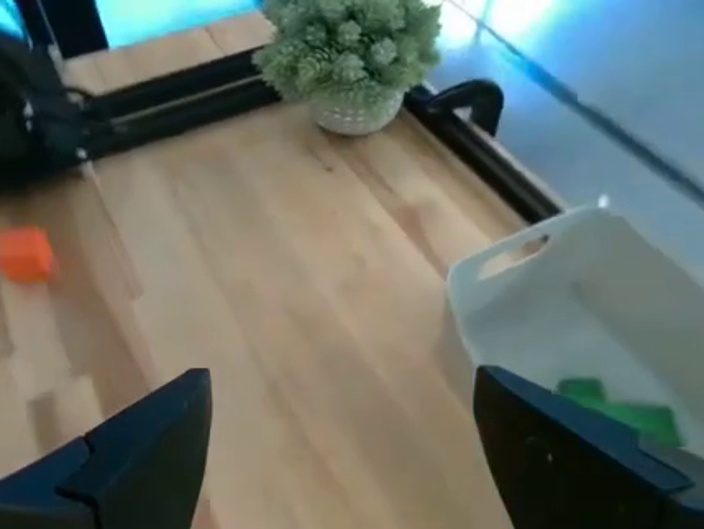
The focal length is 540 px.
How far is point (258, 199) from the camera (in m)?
0.471
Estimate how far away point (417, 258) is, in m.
0.429
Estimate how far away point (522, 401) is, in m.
0.087
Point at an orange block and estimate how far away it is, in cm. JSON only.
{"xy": [23, 255], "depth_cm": 40.6}
